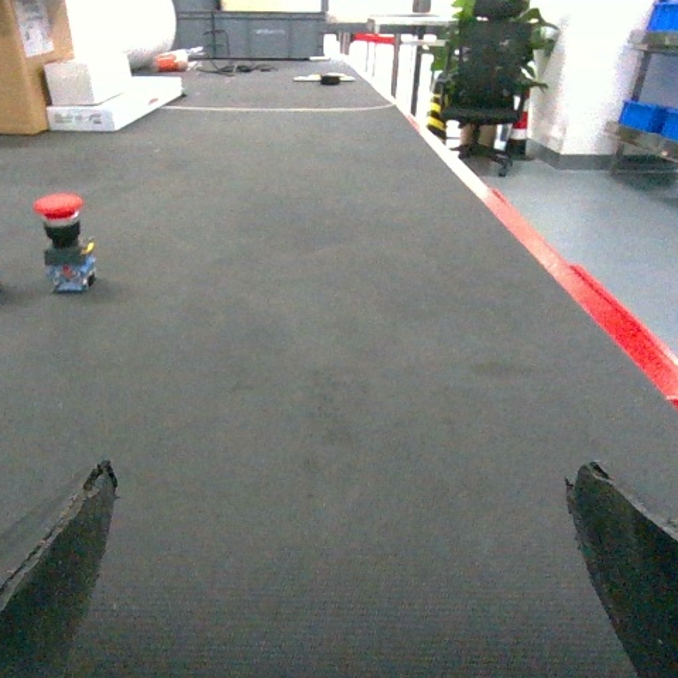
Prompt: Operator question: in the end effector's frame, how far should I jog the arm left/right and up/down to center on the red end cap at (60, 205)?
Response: 8.0 in left and 2.4 in down.

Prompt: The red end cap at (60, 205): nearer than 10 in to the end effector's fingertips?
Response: Nope.

